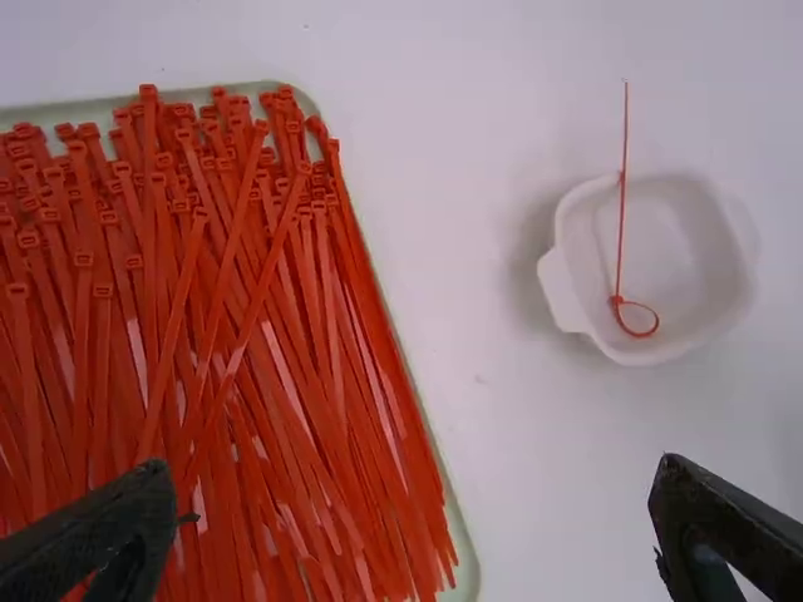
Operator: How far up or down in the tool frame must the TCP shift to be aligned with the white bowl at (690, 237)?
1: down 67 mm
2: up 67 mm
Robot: 1
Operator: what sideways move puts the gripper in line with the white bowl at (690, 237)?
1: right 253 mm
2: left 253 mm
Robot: 1
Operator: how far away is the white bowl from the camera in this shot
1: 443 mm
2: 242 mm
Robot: 1
